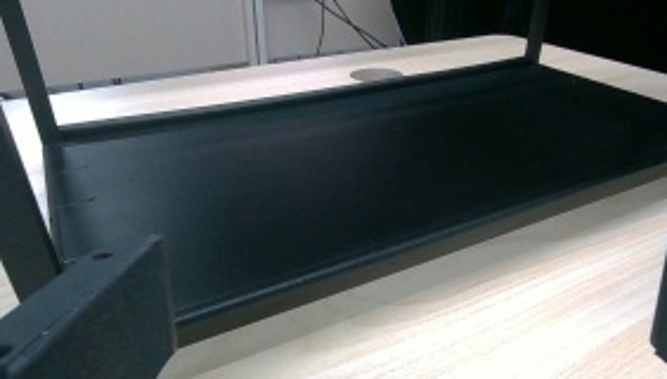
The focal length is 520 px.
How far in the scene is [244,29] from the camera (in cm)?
145.6

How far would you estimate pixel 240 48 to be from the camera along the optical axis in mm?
1479

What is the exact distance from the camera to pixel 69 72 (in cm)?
134.1

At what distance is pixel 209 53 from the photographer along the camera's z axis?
4.751ft

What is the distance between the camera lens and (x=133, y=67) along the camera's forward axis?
1389mm
